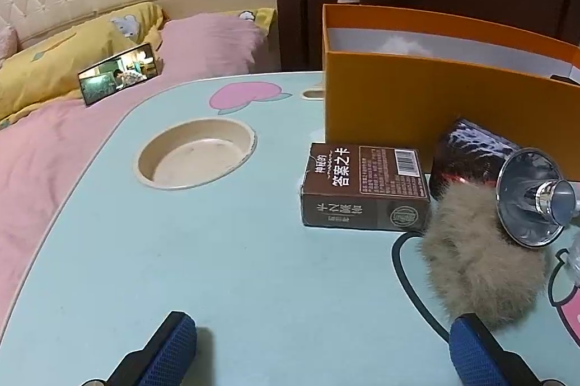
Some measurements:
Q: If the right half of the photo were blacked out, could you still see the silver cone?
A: no
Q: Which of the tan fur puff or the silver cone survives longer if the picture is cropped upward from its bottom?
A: the silver cone
